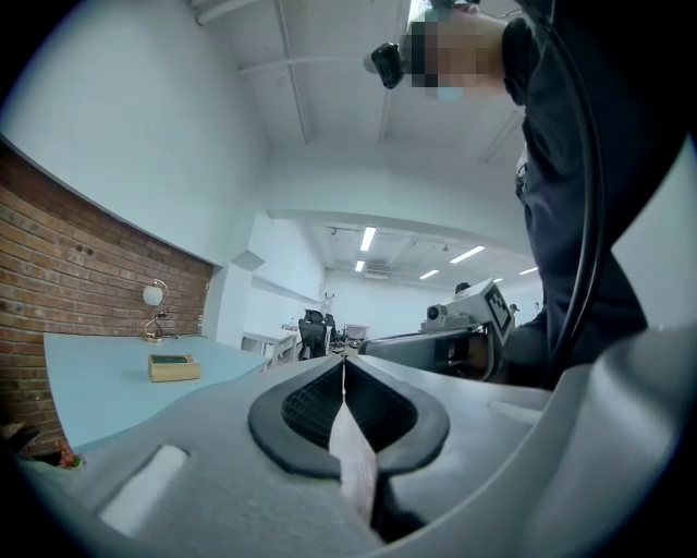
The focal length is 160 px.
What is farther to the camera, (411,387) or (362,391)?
(362,391)

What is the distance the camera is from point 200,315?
121.5cm

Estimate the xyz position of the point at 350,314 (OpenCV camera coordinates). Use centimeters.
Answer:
(13.8, 105.0, 474.0)

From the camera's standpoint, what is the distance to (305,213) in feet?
5.299

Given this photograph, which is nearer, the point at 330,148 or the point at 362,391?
the point at 362,391

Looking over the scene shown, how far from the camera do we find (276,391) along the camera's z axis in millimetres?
64

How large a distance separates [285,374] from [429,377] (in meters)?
0.076

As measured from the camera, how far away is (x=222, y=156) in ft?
3.358

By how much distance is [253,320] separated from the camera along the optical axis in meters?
2.209

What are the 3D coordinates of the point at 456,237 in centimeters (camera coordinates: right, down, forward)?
(125.8, -47.0, 162.5)

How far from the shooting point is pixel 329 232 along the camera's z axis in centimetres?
368.5

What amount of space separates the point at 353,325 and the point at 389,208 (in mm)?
3750

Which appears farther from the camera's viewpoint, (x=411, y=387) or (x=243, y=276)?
(x=243, y=276)

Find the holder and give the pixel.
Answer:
(173, 367)

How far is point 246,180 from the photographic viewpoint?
142.7 cm

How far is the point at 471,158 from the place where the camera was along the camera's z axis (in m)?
1.650

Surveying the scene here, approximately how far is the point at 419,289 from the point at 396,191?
151.69 inches

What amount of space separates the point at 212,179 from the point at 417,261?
15.176 feet
